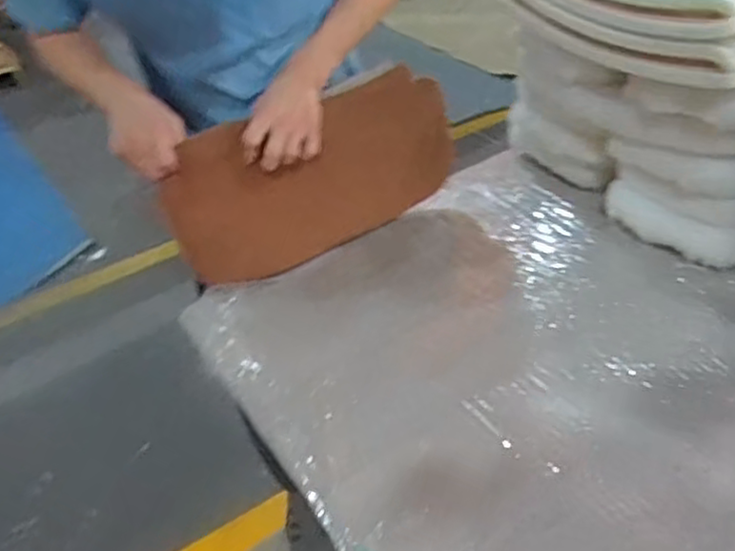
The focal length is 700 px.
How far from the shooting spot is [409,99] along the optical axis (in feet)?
3.432

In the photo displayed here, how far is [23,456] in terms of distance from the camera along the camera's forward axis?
1829 mm

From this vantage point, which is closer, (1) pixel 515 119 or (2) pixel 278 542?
(1) pixel 515 119

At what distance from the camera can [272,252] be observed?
3.413ft

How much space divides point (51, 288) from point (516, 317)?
81.22 inches

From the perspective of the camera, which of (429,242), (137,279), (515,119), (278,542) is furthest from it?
(137,279)

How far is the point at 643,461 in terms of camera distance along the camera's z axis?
721 mm

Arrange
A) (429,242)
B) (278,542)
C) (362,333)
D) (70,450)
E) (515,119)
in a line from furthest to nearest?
(70,450) > (278,542) > (515,119) > (429,242) > (362,333)

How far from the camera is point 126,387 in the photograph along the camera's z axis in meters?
1.908

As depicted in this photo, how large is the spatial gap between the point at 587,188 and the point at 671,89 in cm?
32.5

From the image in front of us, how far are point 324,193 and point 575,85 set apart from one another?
40.8 centimetres

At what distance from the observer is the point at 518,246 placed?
1.048 metres

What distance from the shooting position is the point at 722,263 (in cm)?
96.2

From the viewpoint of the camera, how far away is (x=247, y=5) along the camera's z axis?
0.913 metres

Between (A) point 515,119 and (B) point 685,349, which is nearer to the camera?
(B) point 685,349

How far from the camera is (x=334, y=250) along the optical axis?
42.19 inches

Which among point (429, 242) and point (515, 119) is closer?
point (429, 242)

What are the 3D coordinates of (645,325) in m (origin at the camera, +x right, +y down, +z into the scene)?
(0.353, 0.064, 0.864)

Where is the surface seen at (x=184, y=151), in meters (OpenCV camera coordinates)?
(-0.236, -0.161, 0.918)

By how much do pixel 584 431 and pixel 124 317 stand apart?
175.4 cm

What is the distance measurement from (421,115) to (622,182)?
1.067 ft

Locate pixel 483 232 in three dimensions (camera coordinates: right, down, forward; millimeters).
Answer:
(184, -69, 1092)

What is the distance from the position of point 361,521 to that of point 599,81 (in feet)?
2.192
